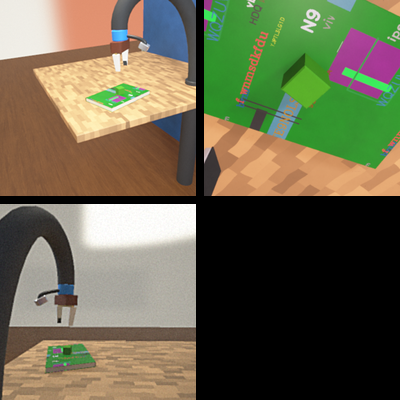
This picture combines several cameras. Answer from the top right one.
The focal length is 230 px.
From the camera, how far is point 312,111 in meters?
0.240

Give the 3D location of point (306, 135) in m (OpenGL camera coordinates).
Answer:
(0.004, -0.042, -0.258)

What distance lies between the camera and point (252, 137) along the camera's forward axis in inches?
11.17

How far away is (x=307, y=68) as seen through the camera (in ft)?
0.600

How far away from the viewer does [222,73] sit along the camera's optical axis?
0.718 ft

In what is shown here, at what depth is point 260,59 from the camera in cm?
21.0

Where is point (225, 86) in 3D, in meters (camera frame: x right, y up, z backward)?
(-0.075, 0.011, -0.227)

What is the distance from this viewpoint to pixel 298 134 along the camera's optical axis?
257mm

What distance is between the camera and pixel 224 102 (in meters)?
0.237

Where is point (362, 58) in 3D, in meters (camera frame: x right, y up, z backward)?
(0.055, 0.036, -0.208)

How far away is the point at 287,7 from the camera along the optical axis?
18.5cm

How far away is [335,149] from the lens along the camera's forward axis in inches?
10.55
